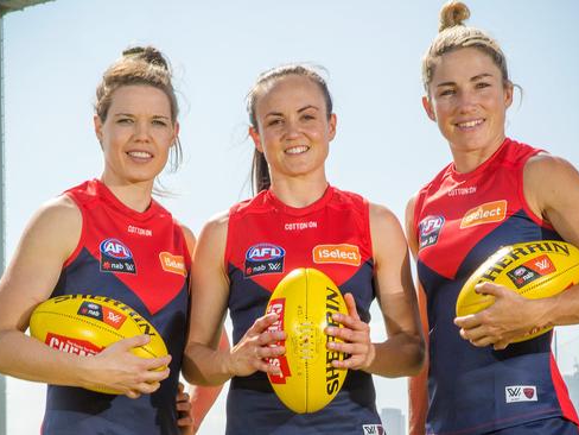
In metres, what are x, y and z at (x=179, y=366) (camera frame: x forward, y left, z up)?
(4.34, 0.56, -0.76)

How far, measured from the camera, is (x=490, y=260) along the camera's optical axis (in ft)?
12.0

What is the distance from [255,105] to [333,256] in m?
0.89

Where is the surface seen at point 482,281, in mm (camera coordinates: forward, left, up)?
(3584, -820, -270)

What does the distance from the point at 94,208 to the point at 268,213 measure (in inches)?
34.7

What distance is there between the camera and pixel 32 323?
3.90m

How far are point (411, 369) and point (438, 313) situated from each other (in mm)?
297

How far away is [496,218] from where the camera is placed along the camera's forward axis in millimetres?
3897

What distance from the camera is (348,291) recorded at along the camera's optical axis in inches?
157

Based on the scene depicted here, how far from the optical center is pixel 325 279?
12.3 ft

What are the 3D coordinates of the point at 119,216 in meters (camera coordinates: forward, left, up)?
(4.34, 0.87, 0.00)

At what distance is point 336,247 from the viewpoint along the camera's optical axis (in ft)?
13.4

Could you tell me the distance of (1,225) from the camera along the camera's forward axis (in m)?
18.3

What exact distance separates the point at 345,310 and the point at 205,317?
0.82 metres

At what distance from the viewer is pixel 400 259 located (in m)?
4.18

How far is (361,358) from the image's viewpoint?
3589mm

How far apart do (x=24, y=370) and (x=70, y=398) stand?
0.33 m

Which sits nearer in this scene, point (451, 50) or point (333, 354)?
point (333, 354)

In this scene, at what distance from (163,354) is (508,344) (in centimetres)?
156
